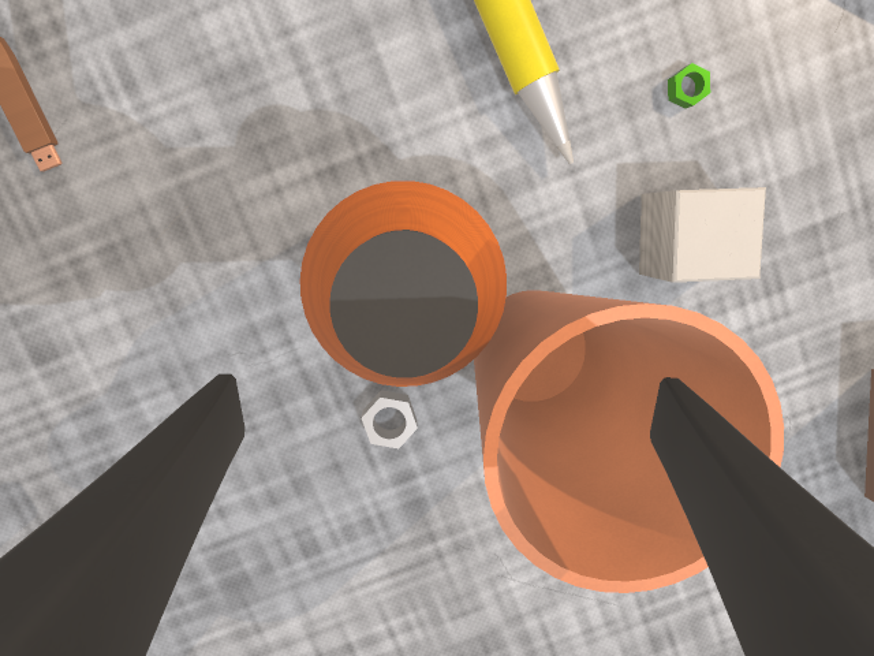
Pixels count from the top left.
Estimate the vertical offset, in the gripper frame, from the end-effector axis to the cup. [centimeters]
4.6 centimeters down

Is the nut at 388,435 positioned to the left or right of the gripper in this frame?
left

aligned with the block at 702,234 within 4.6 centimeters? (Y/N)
N

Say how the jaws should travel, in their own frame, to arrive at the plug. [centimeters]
14.7 centimeters to the left, 5.0 centimeters up and 10.3 centimeters forward

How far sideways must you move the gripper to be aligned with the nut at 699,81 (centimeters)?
9.2 centimeters to the right

